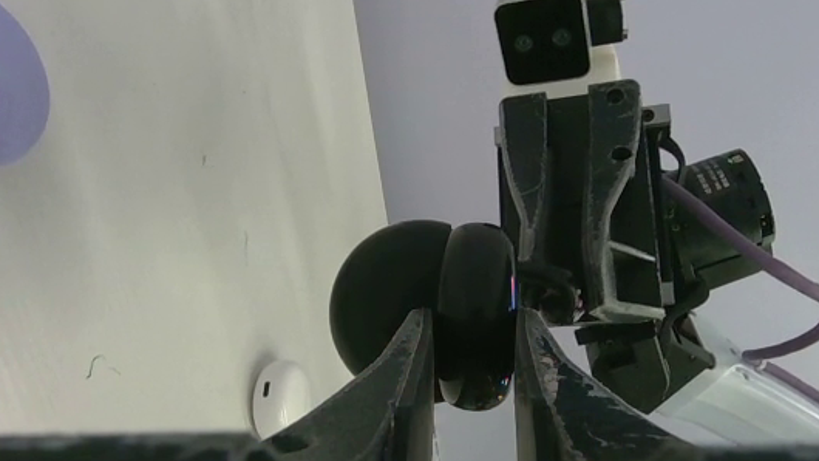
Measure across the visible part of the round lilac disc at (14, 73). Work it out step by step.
Actual span ~ 3.9 cm
Opposite edges: (14, 19), (14, 160)
Apparent span = 160 - 19 = 141 px
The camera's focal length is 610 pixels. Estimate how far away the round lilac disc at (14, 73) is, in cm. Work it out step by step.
Depth = focal length * actual span / apparent span = 610 * 3.9 / 141 = 16.9 cm
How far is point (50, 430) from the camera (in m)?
0.189
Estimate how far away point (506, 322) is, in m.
0.136
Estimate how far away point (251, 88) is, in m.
0.366
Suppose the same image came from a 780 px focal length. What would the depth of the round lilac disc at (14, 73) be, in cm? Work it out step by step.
Depth = focal length * actual span / apparent span = 780 * 3.9 / 141 = 21.6 cm
